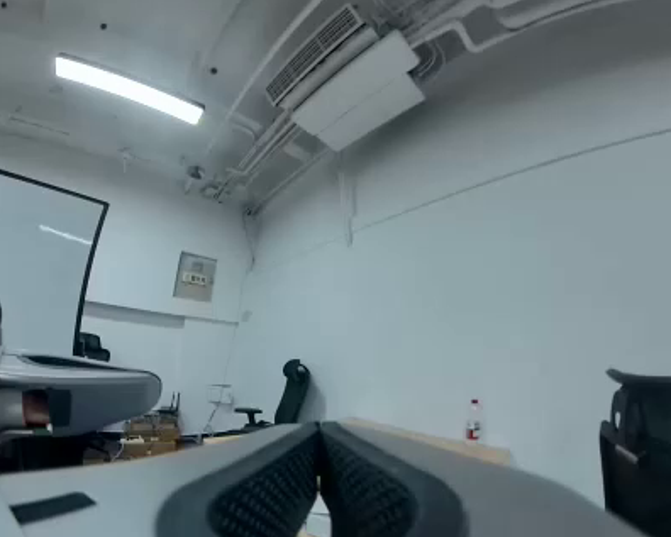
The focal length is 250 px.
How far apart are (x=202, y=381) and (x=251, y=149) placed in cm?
266.8

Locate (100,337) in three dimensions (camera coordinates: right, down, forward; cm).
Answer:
(-247.2, 67.8, 203.1)

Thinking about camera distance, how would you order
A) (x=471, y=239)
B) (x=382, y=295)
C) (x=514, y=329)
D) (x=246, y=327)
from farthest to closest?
(x=246, y=327) > (x=382, y=295) > (x=471, y=239) > (x=514, y=329)

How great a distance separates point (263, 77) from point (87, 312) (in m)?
2.89

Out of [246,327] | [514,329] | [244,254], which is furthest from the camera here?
[244,254]

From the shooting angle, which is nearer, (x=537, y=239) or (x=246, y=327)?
(x=537, y=239)

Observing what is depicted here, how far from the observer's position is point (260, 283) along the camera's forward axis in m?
3.03

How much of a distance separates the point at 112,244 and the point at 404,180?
297.9cm

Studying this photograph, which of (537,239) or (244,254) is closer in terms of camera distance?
(537,239)

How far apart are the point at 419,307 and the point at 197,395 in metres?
2.69

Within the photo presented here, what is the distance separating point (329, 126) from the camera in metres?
1.94

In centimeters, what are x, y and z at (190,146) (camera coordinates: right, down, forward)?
(-157.2, -137.9, 247.9)

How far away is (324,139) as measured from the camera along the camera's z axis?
207.1 centimetres

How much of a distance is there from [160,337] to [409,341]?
2637 mm

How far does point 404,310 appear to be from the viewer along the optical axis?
156.4 cm

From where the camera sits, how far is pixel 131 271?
2.35m

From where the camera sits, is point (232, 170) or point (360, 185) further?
point (232, 170)

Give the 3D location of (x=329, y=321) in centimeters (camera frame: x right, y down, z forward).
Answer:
(-4.6, 42.0, 201.2)

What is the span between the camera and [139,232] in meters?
2.48

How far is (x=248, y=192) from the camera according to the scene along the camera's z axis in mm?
3220

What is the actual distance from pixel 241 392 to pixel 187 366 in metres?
0.71

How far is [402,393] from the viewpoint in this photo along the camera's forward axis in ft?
4.61

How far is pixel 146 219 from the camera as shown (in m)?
2.56
